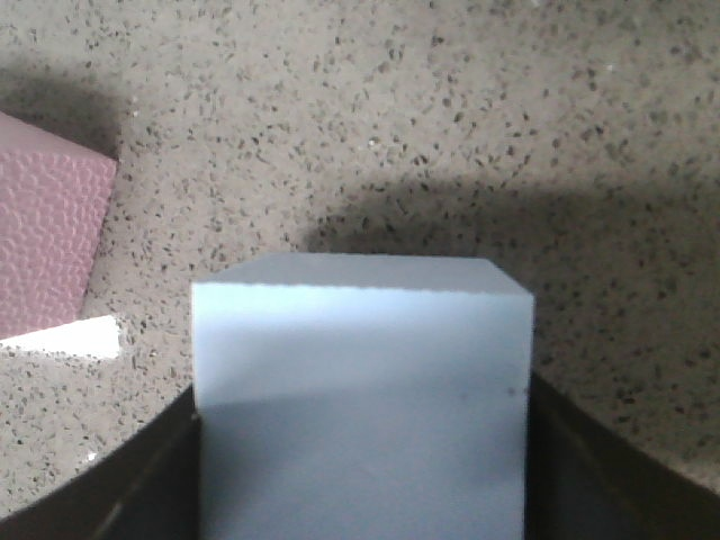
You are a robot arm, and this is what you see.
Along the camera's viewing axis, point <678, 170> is 136 mm out.
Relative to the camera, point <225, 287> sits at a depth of 90 mm.
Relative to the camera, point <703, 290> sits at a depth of 136 mm.
